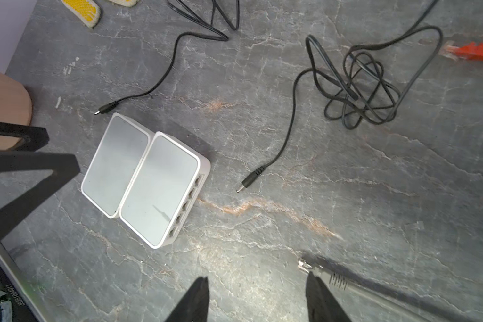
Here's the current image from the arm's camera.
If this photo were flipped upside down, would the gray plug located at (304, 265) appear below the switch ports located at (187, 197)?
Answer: no
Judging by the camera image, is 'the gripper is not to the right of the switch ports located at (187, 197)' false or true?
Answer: false
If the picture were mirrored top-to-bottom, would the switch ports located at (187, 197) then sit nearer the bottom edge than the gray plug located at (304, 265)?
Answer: yes
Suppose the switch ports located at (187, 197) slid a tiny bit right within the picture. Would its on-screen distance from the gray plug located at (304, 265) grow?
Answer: no
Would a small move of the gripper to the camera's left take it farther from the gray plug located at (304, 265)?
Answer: yes
